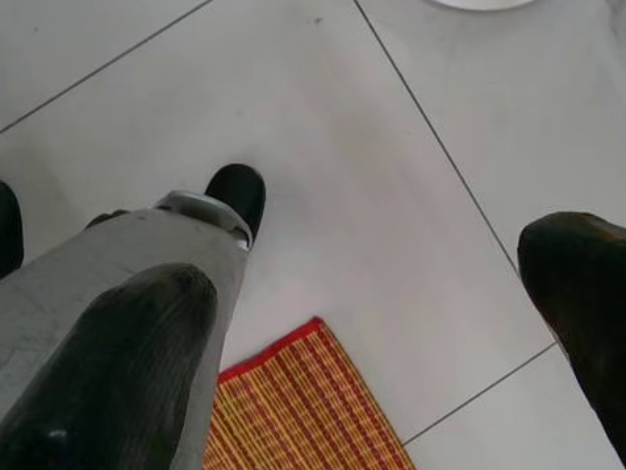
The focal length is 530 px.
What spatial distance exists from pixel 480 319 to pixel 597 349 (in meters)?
0.621

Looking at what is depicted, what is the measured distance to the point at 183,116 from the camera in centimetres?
58.7

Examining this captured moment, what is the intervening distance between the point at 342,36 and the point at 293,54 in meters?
0.059

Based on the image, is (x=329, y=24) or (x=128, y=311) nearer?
(x=128, y=311)

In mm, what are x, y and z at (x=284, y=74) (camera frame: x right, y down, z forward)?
(-32, -182, 594)

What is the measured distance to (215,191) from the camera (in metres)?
0.591

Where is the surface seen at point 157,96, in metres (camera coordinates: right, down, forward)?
(-0.173, -0.153, 0.582)

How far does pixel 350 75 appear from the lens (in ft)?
1.970

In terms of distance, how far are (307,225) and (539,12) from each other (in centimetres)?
37.0

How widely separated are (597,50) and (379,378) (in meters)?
0.474

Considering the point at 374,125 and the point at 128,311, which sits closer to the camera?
the point at 128,311

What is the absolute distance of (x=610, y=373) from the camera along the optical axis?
0.246 feet

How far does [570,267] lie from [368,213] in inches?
22.05

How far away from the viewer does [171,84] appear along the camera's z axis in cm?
58.2

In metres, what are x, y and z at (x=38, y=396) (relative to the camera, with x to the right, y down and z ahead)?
(-0.035, 0.021, 0.068)

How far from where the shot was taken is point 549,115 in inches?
24.74

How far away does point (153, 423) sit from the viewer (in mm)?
74

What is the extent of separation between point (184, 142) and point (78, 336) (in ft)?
1.769

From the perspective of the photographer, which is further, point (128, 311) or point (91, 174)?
point (91, 174)

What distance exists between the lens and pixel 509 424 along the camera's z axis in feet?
2.209

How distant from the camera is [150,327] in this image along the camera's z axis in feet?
0.244
